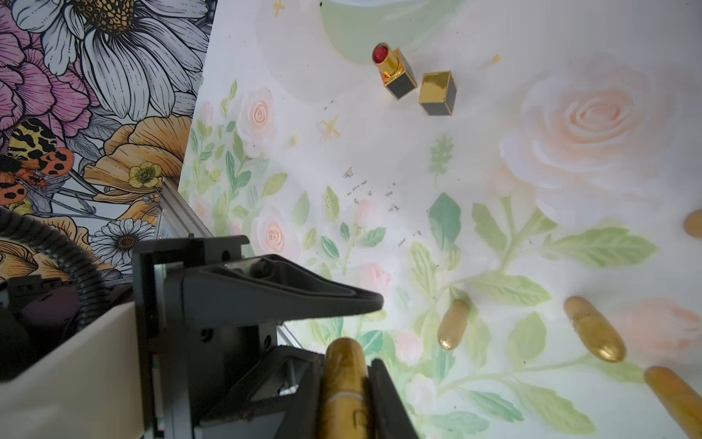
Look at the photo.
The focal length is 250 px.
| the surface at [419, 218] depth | 26 cm |
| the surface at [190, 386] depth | 10 cm |
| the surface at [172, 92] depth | 48 cm |
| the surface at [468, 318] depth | 24 cm |
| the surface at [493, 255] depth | 23 cm |
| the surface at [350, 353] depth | 9 cm |
